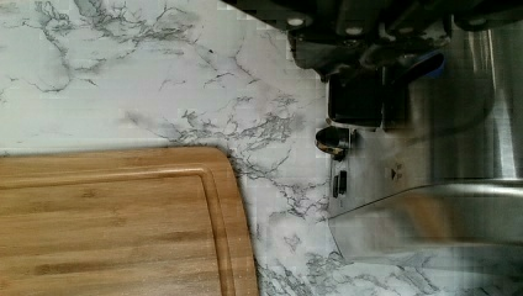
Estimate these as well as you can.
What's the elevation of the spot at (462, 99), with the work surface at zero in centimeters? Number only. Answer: 17.5
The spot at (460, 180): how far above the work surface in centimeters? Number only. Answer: 17.1
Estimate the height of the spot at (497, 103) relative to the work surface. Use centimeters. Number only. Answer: 18.2
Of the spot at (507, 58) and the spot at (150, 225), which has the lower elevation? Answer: spot at (150, 225)
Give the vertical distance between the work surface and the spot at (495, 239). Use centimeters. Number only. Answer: 17.2
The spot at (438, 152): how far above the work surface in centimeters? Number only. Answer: 16.5
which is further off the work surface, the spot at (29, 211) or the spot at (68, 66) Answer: spot at (29, 211)
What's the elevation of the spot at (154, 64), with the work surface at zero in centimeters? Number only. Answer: 0.0
